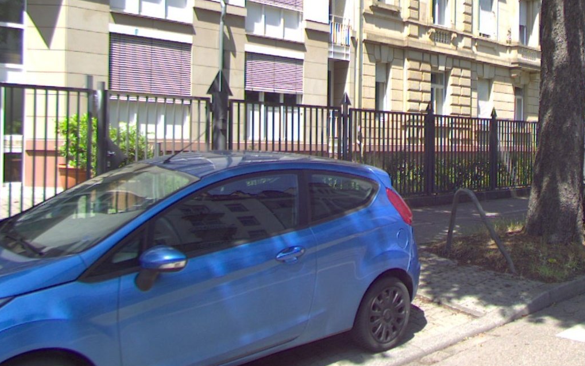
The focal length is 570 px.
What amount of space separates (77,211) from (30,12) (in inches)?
421

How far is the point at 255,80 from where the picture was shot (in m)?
16.4

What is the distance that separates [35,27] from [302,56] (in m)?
7.30

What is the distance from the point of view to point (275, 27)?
16877 mm

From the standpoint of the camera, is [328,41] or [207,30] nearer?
[207,30]

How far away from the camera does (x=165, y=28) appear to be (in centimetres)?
1461

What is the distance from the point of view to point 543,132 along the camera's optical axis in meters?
7.35

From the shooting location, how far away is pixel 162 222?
491 centimetres

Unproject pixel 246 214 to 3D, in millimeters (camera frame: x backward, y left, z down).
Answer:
(-4558, 349, 228)

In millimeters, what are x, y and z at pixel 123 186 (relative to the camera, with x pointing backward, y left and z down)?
(-3688, 1045, 15)

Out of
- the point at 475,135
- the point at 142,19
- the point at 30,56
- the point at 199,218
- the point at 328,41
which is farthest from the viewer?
the point at 475,135

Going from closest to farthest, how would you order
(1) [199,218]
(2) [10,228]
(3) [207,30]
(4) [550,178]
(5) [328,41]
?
(2) [10,228] < (1) [199,218] < (4) [550,178] < (3) [207,30] < (5) [328,41]

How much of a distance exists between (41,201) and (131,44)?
35.5ft

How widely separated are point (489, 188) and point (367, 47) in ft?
23.7

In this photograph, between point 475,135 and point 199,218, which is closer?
point 199,218

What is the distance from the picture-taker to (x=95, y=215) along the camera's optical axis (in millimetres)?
4115

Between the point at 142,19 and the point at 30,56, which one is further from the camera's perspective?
the point at 142,19

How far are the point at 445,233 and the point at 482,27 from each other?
1728cm

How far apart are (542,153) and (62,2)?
1088cm

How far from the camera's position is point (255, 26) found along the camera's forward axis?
1645cm

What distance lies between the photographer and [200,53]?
1523cm

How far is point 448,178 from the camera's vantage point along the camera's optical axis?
15510mm

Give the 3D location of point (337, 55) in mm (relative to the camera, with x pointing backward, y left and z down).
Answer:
(-18260, -1479, -3986)
